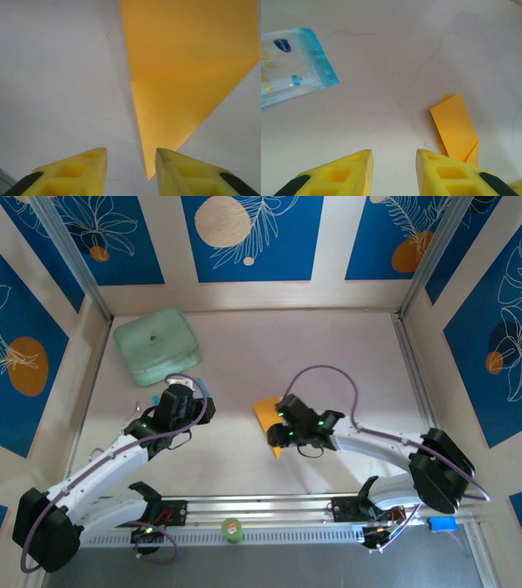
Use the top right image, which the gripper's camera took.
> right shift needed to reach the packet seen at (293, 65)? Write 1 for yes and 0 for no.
0
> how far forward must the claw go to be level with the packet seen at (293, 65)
Around 131mm to go.
